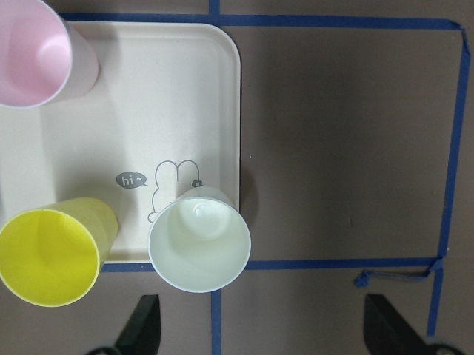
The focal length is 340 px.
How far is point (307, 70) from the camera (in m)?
0.286
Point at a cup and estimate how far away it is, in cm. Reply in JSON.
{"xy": [200, 234], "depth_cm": 30.5}
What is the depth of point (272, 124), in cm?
29.3
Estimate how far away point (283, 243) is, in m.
0.315
